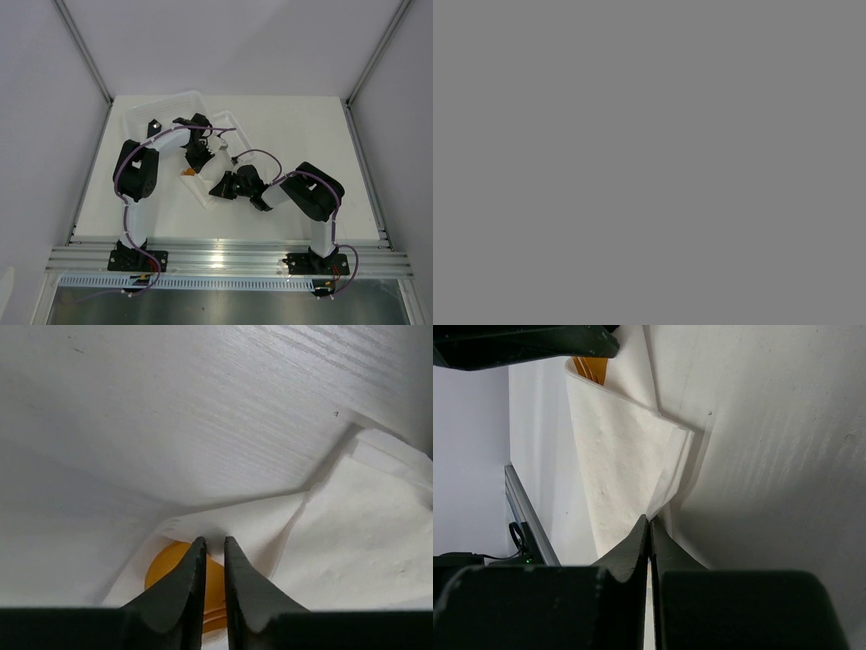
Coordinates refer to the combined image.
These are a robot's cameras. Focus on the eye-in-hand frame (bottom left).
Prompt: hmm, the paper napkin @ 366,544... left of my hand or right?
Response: right

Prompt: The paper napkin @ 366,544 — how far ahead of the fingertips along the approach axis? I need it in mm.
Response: 13

